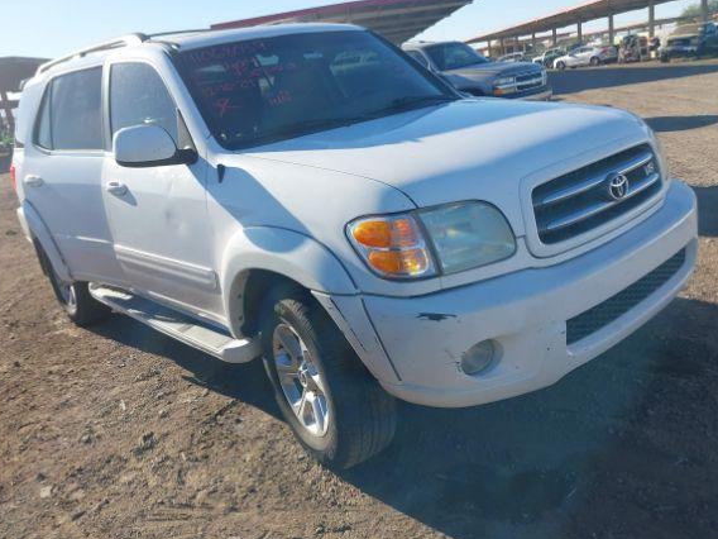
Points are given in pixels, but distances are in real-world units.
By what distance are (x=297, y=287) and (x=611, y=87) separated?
2046cm

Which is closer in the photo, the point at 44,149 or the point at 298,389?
the point at 298,389

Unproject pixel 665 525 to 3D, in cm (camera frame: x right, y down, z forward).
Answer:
(111, 92, 251)

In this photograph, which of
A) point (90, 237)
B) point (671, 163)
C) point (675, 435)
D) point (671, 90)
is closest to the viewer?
point (675, 435)

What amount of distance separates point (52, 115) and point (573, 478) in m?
4.32

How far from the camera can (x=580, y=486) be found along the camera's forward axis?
2.79 metres

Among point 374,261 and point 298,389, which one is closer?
point 374,261

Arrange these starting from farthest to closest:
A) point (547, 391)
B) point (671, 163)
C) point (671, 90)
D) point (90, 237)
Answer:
point (671, 90), point (671, 163), point (90, 237), point (547, 391)

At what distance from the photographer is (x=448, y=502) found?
2.84 metres

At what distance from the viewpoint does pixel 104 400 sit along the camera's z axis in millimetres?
4225

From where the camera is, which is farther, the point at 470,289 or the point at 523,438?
the point at 523,438

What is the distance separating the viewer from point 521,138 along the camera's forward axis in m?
2.89

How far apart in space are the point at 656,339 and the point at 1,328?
17.0 ft

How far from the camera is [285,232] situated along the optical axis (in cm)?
282

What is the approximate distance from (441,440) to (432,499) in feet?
1.41

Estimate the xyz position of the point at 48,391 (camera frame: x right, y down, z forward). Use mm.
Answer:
(-2038, 801, 4472)

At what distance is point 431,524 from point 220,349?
132cm

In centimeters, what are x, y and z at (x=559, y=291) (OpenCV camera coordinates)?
(75, 8, 257)

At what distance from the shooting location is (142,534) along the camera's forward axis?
2.91 metres

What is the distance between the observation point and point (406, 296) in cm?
252

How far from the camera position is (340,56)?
163 inches

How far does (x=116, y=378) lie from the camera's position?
4.52 meters

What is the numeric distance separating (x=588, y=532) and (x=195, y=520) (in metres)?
1.60
